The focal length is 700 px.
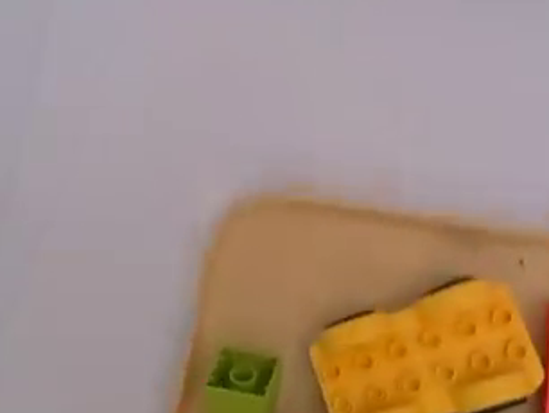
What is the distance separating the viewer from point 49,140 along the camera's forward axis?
420mm

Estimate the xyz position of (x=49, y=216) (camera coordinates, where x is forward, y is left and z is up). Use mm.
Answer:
(406, 134, -6)

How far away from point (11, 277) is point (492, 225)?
0.872ft

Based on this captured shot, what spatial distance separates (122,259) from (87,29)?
0.490ft

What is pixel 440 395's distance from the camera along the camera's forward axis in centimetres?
32.3

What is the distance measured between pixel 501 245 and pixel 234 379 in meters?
0.146

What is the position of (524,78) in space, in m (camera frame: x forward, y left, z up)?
(0.384, -0.126, 0.064)

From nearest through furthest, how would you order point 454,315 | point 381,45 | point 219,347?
point 454,315 → point 219,347 → point 381,45

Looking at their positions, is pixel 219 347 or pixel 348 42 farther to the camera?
pixel 348 42

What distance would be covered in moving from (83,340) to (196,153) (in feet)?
0.405

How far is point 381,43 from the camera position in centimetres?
40.2

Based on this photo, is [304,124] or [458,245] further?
[304,124]

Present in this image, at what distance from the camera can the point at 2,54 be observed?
424 mm

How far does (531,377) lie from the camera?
0.319 metres

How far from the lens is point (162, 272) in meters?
0.385

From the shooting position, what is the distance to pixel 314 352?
33.4 centimetres

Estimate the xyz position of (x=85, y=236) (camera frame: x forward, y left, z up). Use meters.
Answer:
(0.399, 0.110, -0.017)

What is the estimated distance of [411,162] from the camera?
1.248 ft

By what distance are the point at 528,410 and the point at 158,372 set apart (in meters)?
0.184

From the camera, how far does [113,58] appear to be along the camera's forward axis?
0.427m

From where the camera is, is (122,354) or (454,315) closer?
(454,315)

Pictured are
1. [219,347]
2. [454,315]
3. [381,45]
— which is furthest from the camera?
[381,45]

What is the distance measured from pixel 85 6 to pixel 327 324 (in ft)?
0.815
